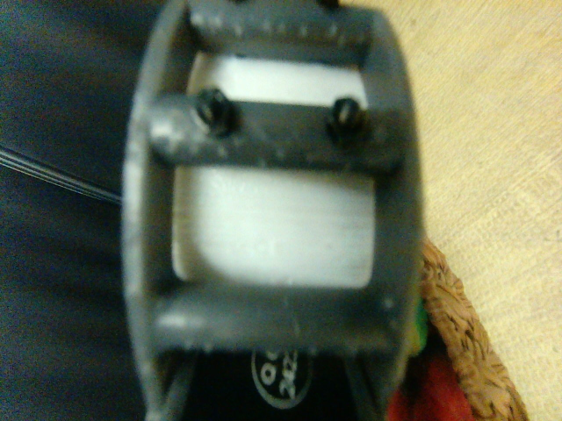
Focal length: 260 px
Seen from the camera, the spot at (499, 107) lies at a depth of 16.8 centimeters.
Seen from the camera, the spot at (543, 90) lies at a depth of 14.9 centimeters.
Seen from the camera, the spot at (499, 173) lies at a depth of 16.0 centimeters.
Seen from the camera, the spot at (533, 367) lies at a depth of 12.6 centimeters.
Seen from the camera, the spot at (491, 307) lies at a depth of 14.7 centimeters.
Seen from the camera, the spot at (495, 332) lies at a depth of 14.2 centimeters.
